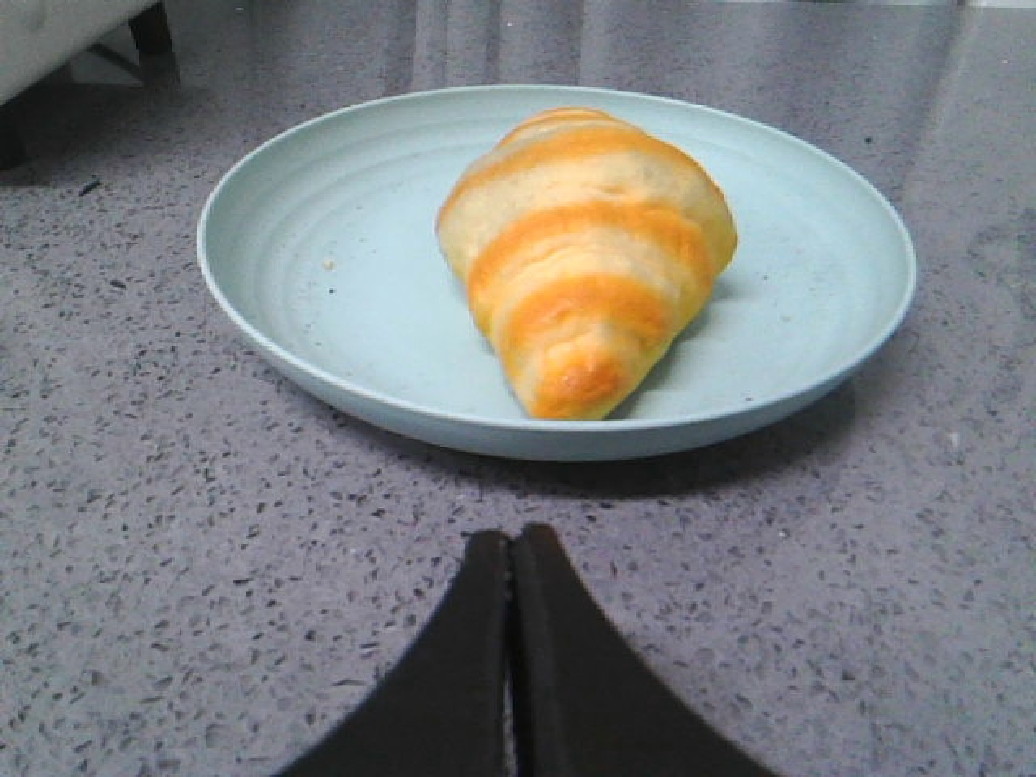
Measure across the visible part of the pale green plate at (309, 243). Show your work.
Physical size: about 18.6 cm
Edges: (198, 259), (915, 287)
Size in pixels = sqrt((915 - 198)^2 + (287 - 259)^2) = 718 px
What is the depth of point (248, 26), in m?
0.472
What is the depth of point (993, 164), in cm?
33.7
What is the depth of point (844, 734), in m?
0.143
